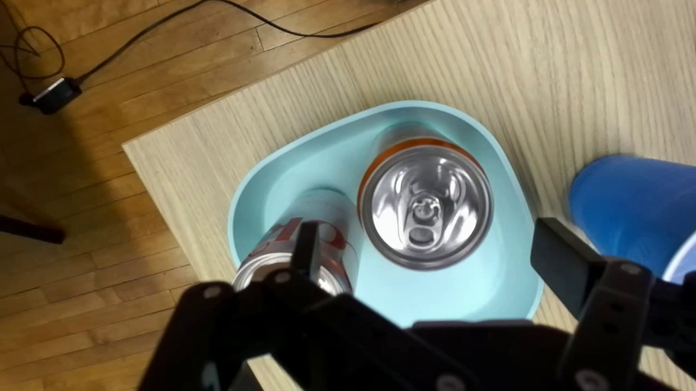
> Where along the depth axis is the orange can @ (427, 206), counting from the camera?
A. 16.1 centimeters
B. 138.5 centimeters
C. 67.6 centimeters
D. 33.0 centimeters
A
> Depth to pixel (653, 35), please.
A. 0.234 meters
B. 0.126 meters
A
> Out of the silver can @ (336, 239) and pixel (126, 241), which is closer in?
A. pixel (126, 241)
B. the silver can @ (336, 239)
B
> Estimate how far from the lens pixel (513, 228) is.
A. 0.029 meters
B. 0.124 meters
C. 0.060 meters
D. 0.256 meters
D
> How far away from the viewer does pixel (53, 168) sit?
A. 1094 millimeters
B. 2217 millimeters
A
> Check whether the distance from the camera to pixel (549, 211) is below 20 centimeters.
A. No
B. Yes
A
